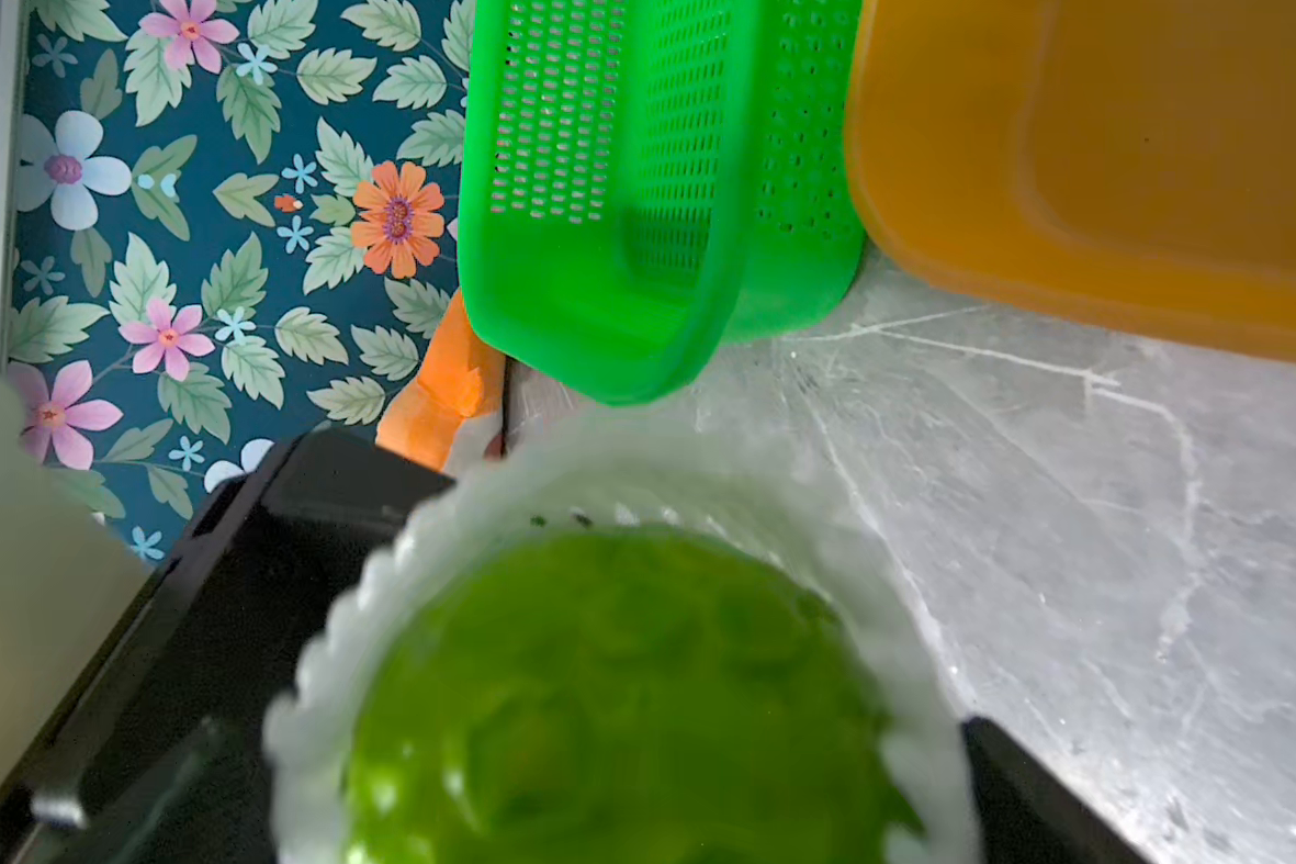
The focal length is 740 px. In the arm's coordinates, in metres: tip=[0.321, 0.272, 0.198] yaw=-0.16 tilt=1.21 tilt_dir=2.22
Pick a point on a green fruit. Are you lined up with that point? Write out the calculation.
Green fruit: pixel (627, 801)
Spot straight below the gripper: (1271, 656)
Gap right in the image ≈ 0.032 m (measured parallel to the ground, though from here the point appears left of the landing spot)
Gap up in the image ≈ 0.005 m (measured parallel to the ground, though from here the point appears below the landing spot)
Image right, in the arm's axes = (cos(yaw), sin(yaw)) = (cos(-0.16), sin(-0.16)) = (0.987, -0.159)
Image up, in the arm's axes = (-sin(yaw), cos(yaw)) = (0.159, 0.987)
Move = gap right × image right + gap up × image up = 0.032 × (0.987, -0.159) + 0.005 × (0.159, 0.987) = (0.032, 0.000) m
Goal = tip + move = (0.321, 0.272) + (0.032, 0.000) = (0.353, 0.272) m
Length of the move = √(0.032² + 0.000²) = 0.032 m
Lined up (within 0.02 m)? 0.032 ≥ 0.02, so no
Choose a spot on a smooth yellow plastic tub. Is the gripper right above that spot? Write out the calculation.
Smooth yellow plastic tub: pixel (1227, 74)
Spot straight below the gripper: (1271, 656)
Gap right in the image ≈ 0.017 m (measured parallel to the ground, though from here the point appears left of the landing spot)
Gap up in the image ≈ 0.134 m
Image right, in the arm's axes = (cos(yaw), sin(yaw)) = (cos(-0.16), sin(-0.16)) = (0.987, -0.159)
Image up, in the arm's axes = (-sin(yaw), cos(yaw)) = (0.159, 0.987)
Move = gap right × image right + gap up × image up = 0.017 × (0.987, -0.159) + 0.134 × (0.159, 0.987) = (0.038, 0.130) m
Goal = tip + move = (0.321, 0.272) + (0.038, 0.130) = (0.359, 0.402) m
Length of the move = √(0.038² + 0.130²) = 0.135 m
Lined up (within 0.02 m)? 0.135 ≥ 0.02, so no
